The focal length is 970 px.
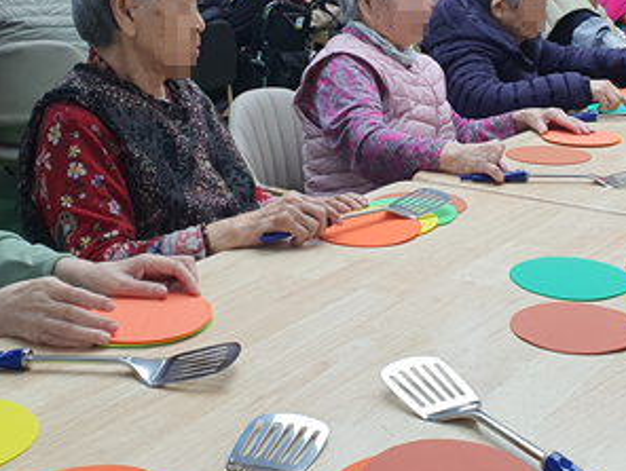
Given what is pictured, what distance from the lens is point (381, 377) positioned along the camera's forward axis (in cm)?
112

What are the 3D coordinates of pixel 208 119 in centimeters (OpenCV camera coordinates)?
(-21, -23, 194)

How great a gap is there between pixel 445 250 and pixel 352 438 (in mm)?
591

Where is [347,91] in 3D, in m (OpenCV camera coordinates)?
(0.08, -0.32, 2.15)

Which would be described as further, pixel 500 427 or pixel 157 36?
pixel 157 36

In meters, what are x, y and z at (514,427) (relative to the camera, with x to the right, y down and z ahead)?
(0.21, 0.20, 1.01)

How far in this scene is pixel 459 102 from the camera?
8.80ft

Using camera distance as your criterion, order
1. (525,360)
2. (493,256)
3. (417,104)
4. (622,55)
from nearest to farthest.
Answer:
(525,360), (493,256), (417,104), (622,55)

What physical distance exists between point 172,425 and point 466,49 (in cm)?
192

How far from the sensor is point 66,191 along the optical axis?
1.64 meters

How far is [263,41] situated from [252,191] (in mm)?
2811

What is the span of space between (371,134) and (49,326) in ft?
3.30

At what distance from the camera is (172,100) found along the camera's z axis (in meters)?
1.86

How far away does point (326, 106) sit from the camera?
7.13 ft

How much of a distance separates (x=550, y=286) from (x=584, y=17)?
199 cm

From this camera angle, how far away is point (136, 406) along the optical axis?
1.08 metres

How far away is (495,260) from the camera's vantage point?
149 cm

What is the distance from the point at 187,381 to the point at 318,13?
4.05 meters

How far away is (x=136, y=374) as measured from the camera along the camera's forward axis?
1.15 m

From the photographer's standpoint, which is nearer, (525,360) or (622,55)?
(525,360)

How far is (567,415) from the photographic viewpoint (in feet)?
3.39

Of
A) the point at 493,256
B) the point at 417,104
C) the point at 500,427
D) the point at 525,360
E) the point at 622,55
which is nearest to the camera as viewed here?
the point at 500,427
